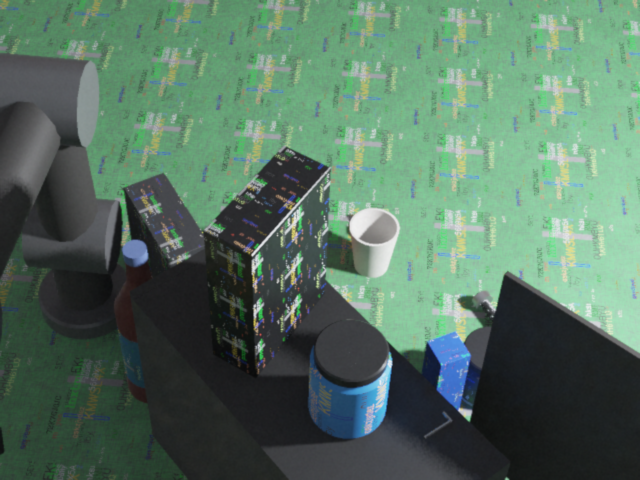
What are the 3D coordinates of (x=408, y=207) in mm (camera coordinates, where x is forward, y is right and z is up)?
(1932, 146, 54)

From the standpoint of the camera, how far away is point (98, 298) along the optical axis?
1728mm

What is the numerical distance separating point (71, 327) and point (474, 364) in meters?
0.589

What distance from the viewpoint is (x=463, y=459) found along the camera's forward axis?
1.266 m

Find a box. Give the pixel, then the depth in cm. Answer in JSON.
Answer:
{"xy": [267, 259], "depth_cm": 119.8}

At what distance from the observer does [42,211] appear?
5.157ft

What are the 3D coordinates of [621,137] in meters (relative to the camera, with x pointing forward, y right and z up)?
(2.052, 0.528, 0.180)

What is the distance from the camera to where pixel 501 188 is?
1.965 metres

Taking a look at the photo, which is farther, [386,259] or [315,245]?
[386,259]

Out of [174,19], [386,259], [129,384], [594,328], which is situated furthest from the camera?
[174,19]

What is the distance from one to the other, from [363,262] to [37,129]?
60.2 cm

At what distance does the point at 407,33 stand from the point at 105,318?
0.855 meters

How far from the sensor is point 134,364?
160.6 centimetres

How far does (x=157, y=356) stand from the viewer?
142.7cm

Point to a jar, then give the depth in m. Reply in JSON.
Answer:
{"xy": [349, 379], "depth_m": 1.194}

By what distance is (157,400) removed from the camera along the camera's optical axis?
1.528m

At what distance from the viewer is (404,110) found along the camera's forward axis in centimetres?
208.2

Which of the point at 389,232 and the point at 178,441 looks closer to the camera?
the point at 178,441

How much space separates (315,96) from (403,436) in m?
0.949
